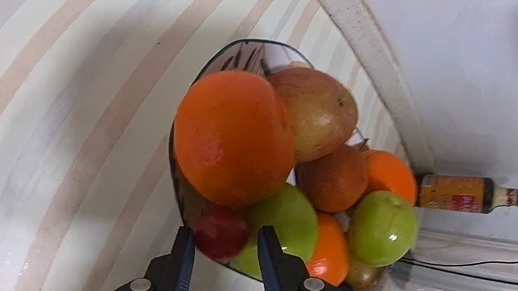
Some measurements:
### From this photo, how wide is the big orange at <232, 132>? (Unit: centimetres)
5.2cm.

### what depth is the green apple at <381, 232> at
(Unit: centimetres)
15.3cm.

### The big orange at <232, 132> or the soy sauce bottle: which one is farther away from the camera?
The soy sauce bottle.

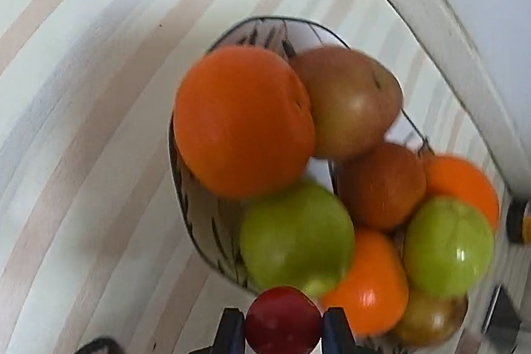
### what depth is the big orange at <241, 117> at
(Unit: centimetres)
12.8cm.

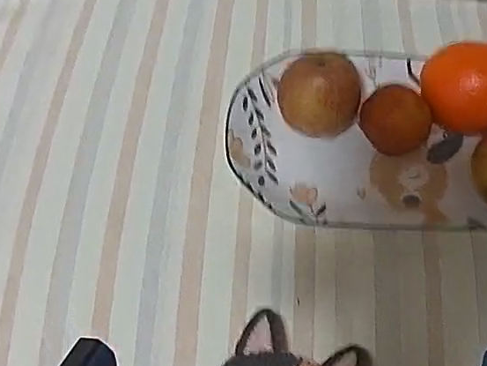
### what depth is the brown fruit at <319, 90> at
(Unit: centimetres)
38.5cm.

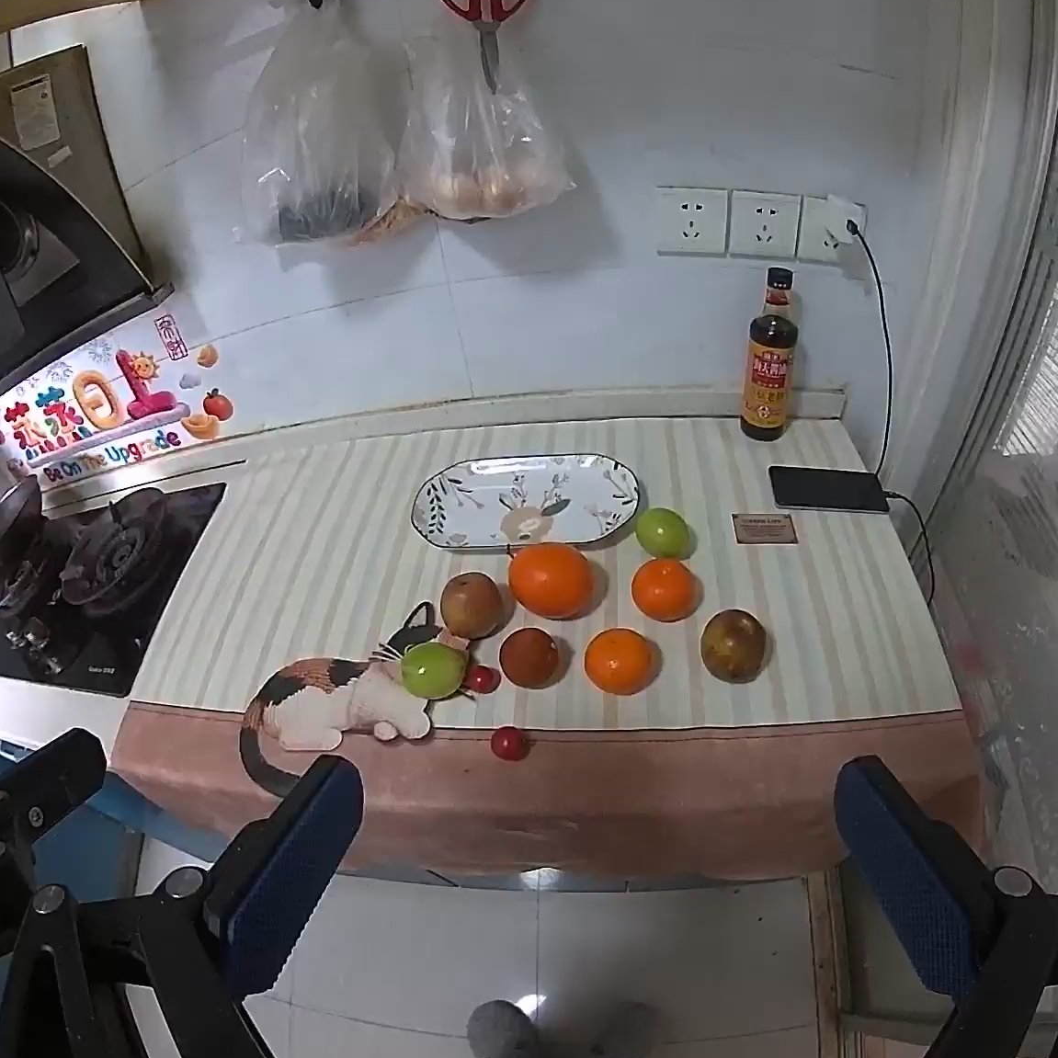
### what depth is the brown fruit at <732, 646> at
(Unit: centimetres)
50.6cm.

